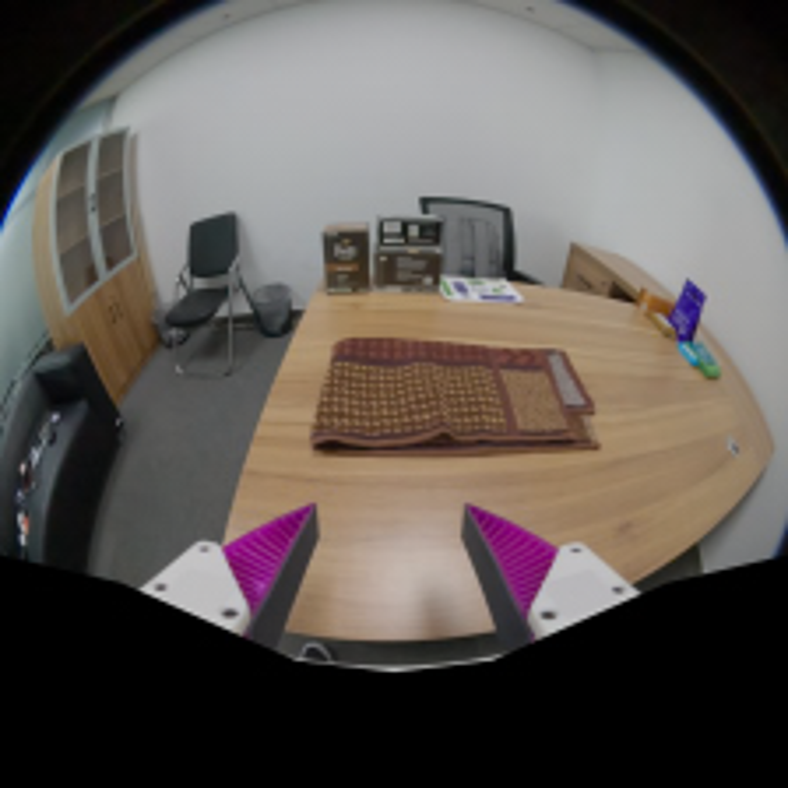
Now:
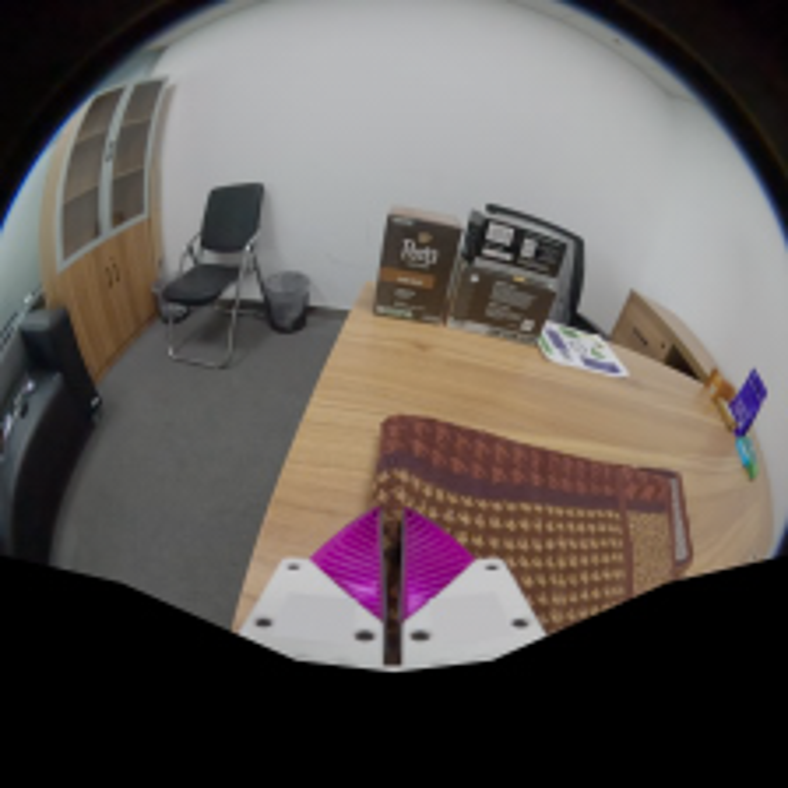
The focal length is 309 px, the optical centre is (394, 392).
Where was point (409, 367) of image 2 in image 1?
[347, 317]
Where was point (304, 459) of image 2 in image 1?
[289, 364]
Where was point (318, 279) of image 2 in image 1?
[296, 286]
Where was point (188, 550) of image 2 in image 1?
[217, 523]
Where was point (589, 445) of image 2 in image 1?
[468, 340]
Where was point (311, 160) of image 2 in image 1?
[272, 185]
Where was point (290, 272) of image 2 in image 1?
[271, 284]
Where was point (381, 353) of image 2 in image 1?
[331, 313]
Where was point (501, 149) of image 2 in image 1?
[433, 144]
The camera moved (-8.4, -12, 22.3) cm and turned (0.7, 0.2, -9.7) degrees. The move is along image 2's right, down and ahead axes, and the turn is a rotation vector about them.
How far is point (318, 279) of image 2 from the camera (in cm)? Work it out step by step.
Same point in image 1: (296, 286)
Lens distortion: too large to triangulate
Estimated depth ≈ 160.1 cm
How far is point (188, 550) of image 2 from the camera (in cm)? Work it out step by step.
Same point in image 1: (217, 523)
Lens distortion: too large to triangulate
Estimated depth ≈ 71.7 cm
